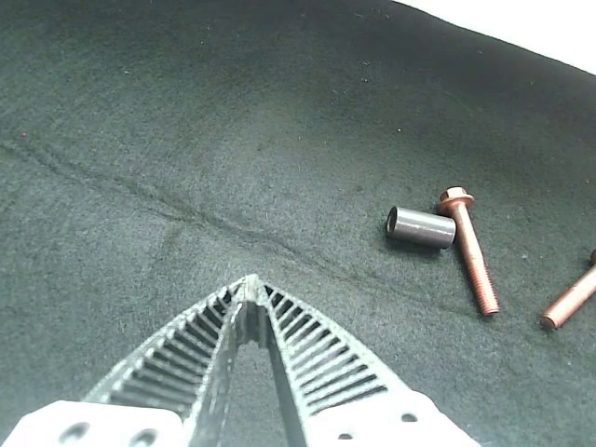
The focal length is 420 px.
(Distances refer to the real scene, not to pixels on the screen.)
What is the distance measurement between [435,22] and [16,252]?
0.34 m

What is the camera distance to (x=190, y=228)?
20.1cm

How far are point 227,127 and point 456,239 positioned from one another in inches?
5.52

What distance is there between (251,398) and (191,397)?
0.299 feet

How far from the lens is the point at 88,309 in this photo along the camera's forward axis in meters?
0.17

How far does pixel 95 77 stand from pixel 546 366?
27.7 centimetres

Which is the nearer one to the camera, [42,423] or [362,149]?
[42,423]

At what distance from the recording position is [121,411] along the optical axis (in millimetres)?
72

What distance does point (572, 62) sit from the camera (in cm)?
37.2

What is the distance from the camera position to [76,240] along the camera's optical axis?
186mm

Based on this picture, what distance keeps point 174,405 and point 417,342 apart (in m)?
0.14

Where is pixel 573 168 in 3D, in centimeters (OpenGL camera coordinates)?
(19.4, 3.3, -29.0)

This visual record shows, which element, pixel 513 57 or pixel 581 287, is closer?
pixel 581 287

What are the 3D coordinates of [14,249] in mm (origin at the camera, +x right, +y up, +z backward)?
(-115, -13, -178)

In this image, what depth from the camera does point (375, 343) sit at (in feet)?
0.62

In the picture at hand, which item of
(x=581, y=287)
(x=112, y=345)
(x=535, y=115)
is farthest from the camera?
(x=535, y=115)

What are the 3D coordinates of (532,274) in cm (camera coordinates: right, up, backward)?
(13.2, -3.1, -23.1)

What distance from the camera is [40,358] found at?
0.16 metres

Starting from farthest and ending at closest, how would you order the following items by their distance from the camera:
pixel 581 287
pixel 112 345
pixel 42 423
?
pixel 581 287
pixel 112 345
pixel 42 423

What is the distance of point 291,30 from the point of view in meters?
0.30

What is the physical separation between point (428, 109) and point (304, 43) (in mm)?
97

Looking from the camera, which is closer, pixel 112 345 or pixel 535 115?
pixel 112 345

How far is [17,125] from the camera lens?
21.1 cm
